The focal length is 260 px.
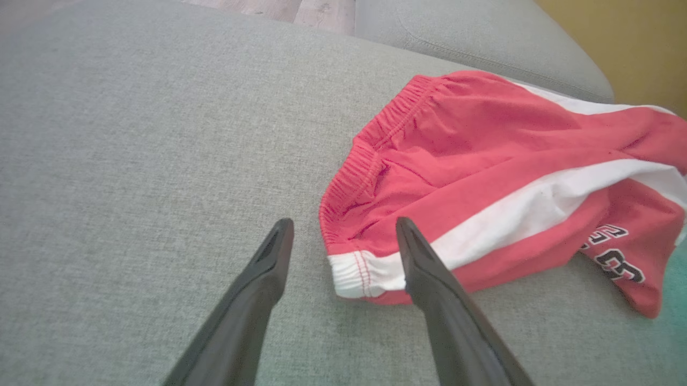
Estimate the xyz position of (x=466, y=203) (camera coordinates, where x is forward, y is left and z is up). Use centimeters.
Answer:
(14.0, -6.6, 0.1)

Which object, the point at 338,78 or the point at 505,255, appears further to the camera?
the point at 338,78

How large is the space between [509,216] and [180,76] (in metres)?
0.254

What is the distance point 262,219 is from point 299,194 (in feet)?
0.090

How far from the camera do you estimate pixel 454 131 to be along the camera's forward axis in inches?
6.64

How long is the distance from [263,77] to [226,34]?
8.9 cm

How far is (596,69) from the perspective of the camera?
578 mm

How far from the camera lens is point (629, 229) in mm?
157

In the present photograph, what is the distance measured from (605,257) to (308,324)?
0.188 metres

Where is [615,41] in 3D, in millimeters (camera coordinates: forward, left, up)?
(615, -688, 416)

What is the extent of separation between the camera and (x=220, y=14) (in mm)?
291

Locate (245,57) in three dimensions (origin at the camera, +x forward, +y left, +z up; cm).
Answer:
(23.9, 9.0, 13.6)

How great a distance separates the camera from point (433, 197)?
139 mm

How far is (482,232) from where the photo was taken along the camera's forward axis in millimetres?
131

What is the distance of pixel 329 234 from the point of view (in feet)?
0.427

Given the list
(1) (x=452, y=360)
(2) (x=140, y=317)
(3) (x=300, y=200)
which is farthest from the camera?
(3) (x=300, y=200)

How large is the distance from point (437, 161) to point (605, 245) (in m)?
0.120

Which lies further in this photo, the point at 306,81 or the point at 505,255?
the point at 306,81

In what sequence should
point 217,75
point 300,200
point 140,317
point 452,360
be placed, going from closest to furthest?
1. point 452,360
2. point 140,317
3. point 300,200
4. point 217,75

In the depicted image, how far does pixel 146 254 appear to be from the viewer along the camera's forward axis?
13.2 cm

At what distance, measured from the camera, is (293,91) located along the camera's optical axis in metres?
0.220

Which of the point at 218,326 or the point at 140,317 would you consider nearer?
the point at 218,326

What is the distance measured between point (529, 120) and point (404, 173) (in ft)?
0.363
